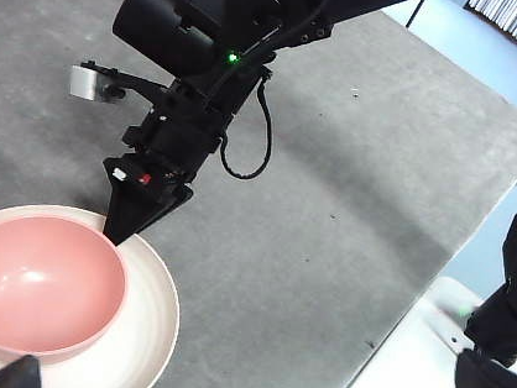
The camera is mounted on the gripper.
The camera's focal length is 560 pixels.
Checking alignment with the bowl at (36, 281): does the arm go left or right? Left, judging by the image.
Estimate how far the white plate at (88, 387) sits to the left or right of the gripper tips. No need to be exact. Close to 12 cm left.
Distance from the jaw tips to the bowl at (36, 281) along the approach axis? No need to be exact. Roughly 32 cm.
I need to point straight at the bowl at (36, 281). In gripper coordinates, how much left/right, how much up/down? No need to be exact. You'd move 18 cm left and 13 cm down.
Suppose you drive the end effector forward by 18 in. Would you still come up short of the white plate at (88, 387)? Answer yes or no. No.
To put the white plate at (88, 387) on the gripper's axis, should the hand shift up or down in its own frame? Shift down.
